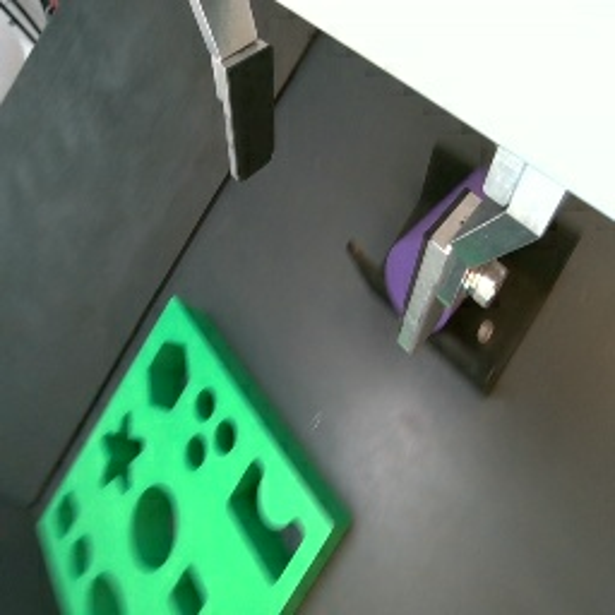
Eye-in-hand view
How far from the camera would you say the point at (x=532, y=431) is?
About 274 mm

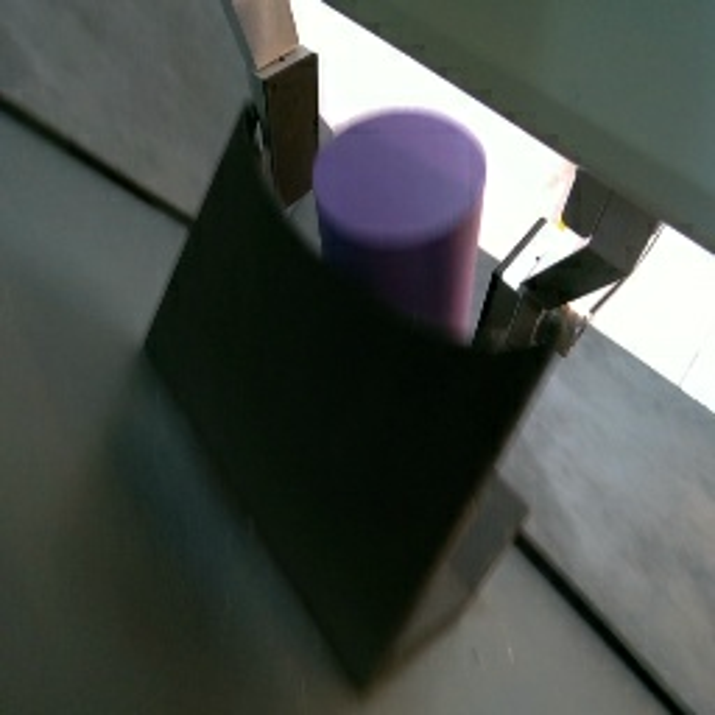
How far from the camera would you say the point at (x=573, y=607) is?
About 269 mm

